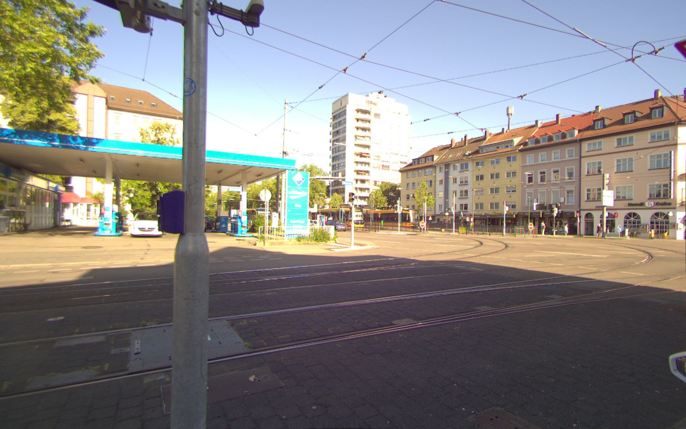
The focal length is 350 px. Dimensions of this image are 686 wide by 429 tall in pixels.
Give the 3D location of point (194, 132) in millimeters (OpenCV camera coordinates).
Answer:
(-735, -397, 1710)

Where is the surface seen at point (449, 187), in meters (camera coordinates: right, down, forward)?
(22.92, -6.28, 77.46)

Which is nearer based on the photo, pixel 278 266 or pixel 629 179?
pixel 278 266

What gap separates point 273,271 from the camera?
28.7 feet

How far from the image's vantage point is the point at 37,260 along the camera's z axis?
37.5 feet

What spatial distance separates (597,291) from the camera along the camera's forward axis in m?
6.86

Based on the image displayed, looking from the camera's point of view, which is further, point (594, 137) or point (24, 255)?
point (594, 137)

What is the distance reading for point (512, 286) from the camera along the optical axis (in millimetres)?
7269

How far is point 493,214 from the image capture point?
67883mm

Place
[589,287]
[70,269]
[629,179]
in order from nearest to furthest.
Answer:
[589,287]
[70,269]
[629,179]

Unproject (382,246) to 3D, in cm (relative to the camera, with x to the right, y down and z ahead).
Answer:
(188, 144, 1814)

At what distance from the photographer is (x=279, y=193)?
106ft

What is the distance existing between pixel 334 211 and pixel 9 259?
4821 centimetres

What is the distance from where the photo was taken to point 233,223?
26.5 meters

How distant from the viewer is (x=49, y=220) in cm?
3327

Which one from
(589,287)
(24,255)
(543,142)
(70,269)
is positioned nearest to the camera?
(589,287)

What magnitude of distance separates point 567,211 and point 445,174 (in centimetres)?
2758

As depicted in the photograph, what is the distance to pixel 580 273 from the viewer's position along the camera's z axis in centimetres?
920

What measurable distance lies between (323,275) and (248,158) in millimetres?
16389

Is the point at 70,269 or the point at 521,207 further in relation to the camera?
the point at 521,207

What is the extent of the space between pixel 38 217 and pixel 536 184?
66.7 metres

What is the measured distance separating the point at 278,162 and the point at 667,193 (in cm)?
5104

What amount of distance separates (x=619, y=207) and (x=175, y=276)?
6025 centimetres
